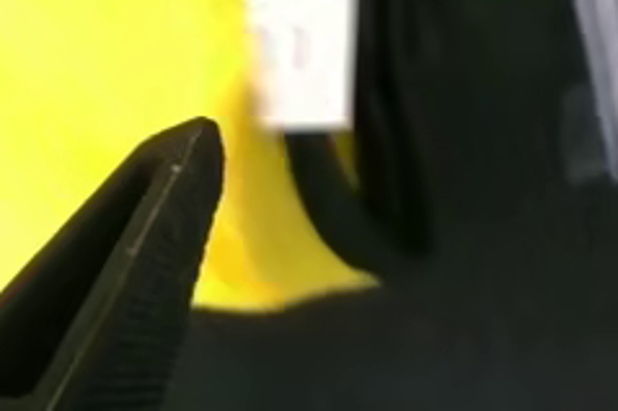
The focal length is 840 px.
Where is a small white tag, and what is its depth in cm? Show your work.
Pixel: (303, 3)
Opposite edges: (257, 50), (352, 50)
Apparent size = 352 − 257 = 95 px
Actual size ≈ 1.5 cm
Depth = focal length × actual size ÷ apparent size = 840 × 1.5 ÷ 95 = 13.3 cm
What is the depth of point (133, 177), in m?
0.107
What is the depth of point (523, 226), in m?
0.235
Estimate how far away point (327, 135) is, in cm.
13.6
